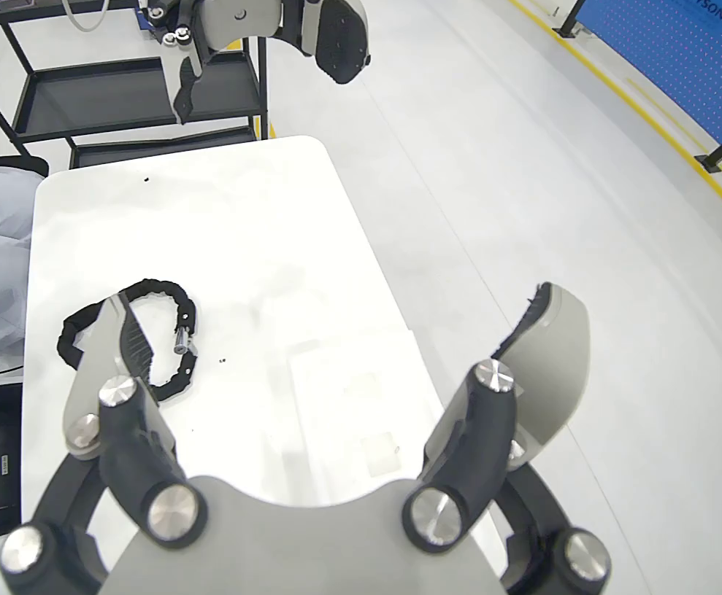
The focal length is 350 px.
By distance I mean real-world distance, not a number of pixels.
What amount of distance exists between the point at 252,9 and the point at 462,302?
129.0 cm

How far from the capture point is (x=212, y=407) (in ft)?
1.625

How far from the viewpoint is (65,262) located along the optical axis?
531 mm

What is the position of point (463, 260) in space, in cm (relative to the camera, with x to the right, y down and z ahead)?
(41.4, -15.1, 148.7)

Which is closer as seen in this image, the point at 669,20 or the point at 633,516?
the point at 633,516

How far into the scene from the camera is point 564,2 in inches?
99.87

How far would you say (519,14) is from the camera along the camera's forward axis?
2746 millimetres

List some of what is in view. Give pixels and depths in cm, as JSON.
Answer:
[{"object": "black shelf cart", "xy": [139, 100], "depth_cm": 99.5}]

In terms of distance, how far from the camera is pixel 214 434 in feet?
1.579

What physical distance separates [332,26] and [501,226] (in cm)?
155.4

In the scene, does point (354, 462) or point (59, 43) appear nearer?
point (354, 462)

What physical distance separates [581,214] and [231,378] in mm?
1852

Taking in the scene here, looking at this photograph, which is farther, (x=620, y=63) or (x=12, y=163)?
(x=620, y=63)

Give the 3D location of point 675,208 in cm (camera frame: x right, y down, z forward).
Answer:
(171.2, -48.2, 194.9)

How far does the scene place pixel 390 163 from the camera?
1658 millimetres

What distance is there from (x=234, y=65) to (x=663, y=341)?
6.608 feet

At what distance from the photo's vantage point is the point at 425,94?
6.475 feet

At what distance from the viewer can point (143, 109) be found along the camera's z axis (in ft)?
3.209
